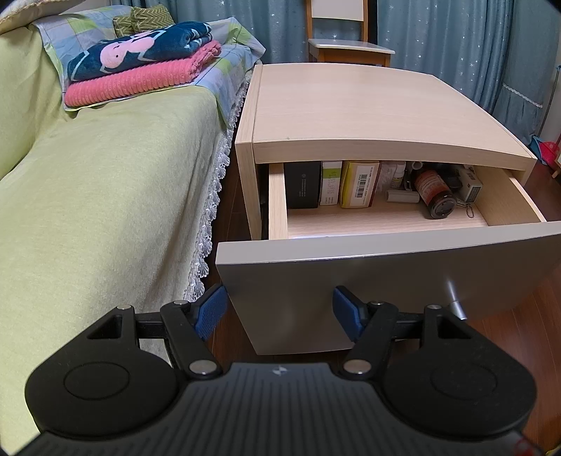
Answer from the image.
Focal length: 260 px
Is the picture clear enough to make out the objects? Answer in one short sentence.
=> Yes, the picture is fairly sharp and well lit.
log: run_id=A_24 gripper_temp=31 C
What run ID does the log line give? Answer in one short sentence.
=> The run ID is A_24.
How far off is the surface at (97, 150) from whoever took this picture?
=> about 34.4 cm
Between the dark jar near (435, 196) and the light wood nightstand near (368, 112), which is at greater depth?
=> the dark jar
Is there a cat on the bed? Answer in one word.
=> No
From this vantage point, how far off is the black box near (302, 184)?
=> about 31.4 cm
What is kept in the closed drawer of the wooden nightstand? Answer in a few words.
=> The drawer is open, not closed.
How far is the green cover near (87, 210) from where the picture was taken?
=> about 25.6 cm
